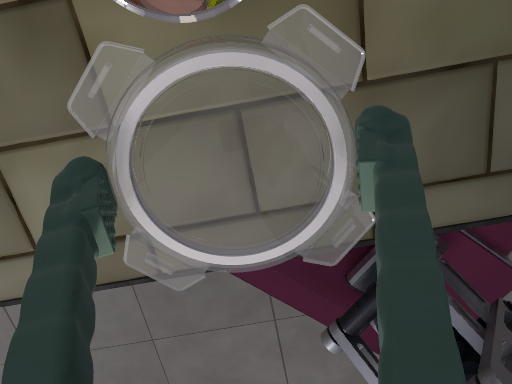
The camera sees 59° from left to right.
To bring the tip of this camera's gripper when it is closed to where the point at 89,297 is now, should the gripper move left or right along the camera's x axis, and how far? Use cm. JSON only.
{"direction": "left", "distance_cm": 3.2}

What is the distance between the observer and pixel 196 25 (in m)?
0.325

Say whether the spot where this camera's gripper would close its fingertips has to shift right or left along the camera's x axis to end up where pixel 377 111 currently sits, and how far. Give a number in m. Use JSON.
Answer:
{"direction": "right", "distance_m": 0.050}

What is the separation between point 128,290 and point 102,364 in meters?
0.328

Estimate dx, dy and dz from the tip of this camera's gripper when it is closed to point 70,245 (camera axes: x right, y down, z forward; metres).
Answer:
(-0.040, 0.026, -0.053)

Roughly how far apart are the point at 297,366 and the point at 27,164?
4.507 ft

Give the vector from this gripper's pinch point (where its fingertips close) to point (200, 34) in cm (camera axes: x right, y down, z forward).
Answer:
(-3.1, -10.2, 15.5)

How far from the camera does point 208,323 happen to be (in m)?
1.445

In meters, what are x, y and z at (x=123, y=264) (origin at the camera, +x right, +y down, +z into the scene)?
(-0.121, 0.066, 0.415)

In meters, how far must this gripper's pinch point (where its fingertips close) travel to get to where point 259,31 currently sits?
0.188

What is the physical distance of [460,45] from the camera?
34.0 centimetres

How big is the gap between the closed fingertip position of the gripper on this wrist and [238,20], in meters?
0.188

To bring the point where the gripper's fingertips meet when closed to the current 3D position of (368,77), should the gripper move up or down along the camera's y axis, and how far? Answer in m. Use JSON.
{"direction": "up", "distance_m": 0.076}

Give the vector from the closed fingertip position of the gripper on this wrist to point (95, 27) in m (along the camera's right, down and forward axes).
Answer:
(-0.105, -0.105, 0.149)

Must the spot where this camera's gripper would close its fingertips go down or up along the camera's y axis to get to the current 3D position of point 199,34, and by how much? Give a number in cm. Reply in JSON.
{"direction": "up", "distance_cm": 10.2}

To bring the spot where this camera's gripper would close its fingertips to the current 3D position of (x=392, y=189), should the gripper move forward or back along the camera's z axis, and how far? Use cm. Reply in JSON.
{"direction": "back", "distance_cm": 5.6}

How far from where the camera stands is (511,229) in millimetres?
1087

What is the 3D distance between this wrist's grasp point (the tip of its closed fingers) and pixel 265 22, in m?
0.189

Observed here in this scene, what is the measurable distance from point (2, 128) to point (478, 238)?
3.334 ft

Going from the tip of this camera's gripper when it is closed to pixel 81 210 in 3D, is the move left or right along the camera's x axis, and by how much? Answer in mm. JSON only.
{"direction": "left", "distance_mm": 43}
